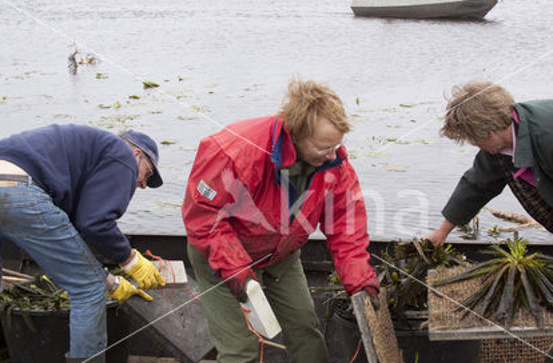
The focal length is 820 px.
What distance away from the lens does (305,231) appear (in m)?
3.47

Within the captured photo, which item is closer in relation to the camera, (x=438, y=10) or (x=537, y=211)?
(x=537, y=211)

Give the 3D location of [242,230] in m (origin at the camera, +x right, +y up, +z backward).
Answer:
(-0.14, -0.20, -3.35)

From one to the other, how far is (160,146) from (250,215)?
9660mm

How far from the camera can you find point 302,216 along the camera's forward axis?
3.37 metres

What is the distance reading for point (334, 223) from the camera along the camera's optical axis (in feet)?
11.7

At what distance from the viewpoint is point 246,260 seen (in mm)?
3211

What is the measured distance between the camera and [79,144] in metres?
3.66

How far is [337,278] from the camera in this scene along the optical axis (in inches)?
162

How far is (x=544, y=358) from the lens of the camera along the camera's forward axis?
3.85 metres

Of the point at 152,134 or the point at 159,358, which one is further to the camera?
the point at 152,134

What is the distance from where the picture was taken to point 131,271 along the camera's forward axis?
3.91 m

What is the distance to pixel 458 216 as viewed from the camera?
396 cm

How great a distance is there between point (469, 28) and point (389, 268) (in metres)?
21.8

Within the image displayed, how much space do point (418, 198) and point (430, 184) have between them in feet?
1.55

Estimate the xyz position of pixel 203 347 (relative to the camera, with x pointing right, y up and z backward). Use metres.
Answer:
(-0.38, -0.86, -4.23)

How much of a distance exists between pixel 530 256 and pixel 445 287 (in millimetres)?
397

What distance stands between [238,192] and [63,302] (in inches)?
61.4

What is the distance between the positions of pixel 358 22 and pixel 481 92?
25.3 meters

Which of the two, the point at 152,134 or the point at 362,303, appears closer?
the point at 362,303

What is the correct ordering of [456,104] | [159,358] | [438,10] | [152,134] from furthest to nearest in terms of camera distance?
[438,10] > [152,134] > [159,358] > [456,104]

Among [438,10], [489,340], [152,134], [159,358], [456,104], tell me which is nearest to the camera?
[456,104]

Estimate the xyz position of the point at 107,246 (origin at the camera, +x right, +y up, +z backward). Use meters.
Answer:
(-0.75, -0.29, -3.65)
